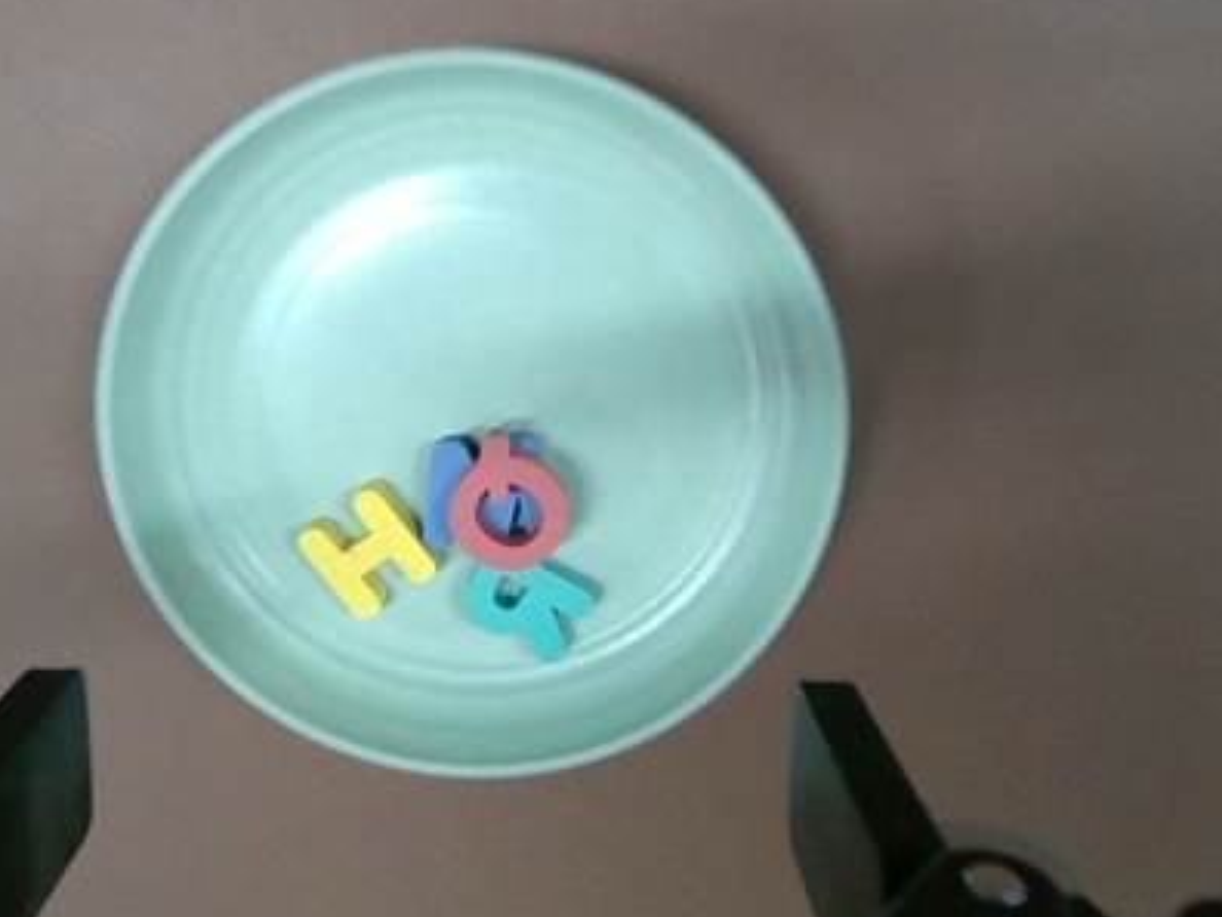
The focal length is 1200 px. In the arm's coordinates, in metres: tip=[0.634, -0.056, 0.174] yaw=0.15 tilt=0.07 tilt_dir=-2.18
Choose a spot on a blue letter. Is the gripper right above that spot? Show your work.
Blue letter: pixel (455, 461)
Going straight down, the gripper lands at: (514, 418)
Offset right in the image ≈ -0.017 m
Offset up in the image ≈ -0.012 m
Image right, in the arm's axes = (cos(yaw), sin(yaw)) = (cos(0.15), sin(0.15)) = (0.989, 0.149)
Image up, in the arm's axes = (-sin(yaw), cos(yaw)) = (-0.149, 0.989)
Move = offset right × image right + offset up × image up = -0.017 × (0.989, 0.149) + (-0.012) × (-0.149, 0.989) = (-0.015, -0.014) m
Goal = tip + move = (0.634, -0.056) + (-0.015, -0.014) = (0.619, -0.070) m
Length of the move = √((-0.015)² + (-0.014)²) = 0.021 m
Lined up (within 0.02 m)? 0.021 ≥ 0.02, so no
